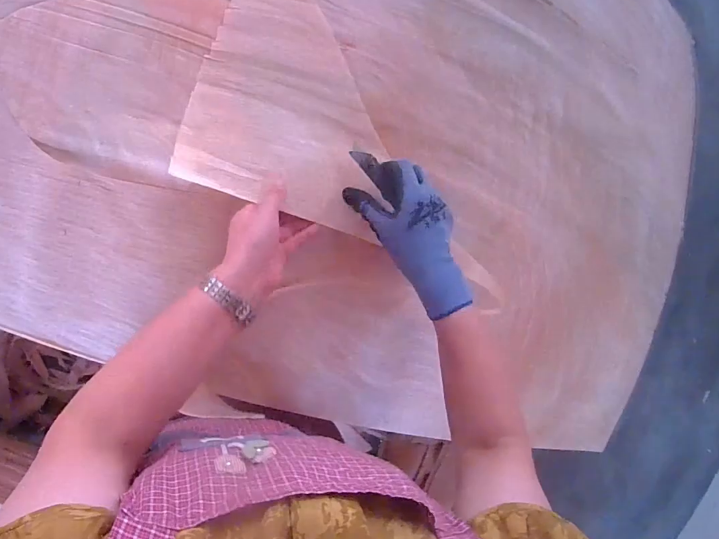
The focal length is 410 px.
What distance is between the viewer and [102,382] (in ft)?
0.965

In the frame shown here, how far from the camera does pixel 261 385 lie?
543 millimetres

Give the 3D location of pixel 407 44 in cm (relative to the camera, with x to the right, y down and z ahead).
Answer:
(8.3, -31.0, 51.9)

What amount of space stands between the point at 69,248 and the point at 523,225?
66.2 centimetres

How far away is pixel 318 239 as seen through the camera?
518 mm

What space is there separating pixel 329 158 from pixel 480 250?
10.88 inches

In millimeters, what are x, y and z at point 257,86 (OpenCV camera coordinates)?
(-113, -220, 450)

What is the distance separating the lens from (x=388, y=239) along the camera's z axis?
0.454m

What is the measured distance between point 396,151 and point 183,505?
46.8 centimetres

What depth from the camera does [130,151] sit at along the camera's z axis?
413mm

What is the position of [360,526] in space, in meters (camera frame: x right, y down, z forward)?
(0.009, 0.150, 0.211)

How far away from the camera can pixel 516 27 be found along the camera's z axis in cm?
59.0

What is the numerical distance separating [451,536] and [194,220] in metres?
0.428

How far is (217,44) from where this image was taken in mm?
424

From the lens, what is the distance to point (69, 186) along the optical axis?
0.391 m

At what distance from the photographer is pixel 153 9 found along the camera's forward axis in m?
0.389
